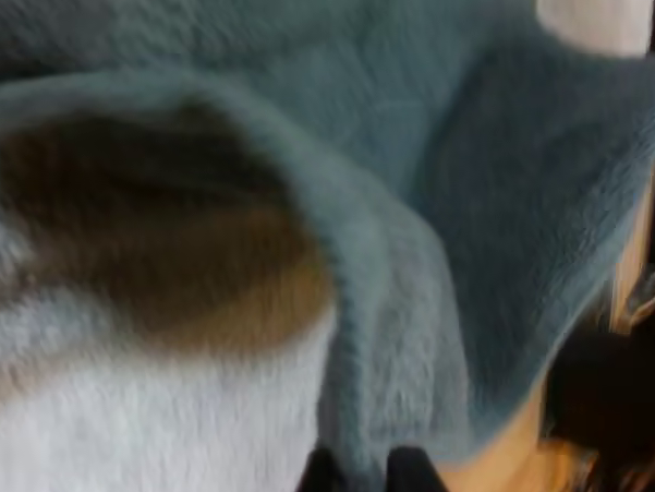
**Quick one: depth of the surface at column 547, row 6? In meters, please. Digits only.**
0.366

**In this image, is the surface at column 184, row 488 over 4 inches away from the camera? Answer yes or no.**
Yes.

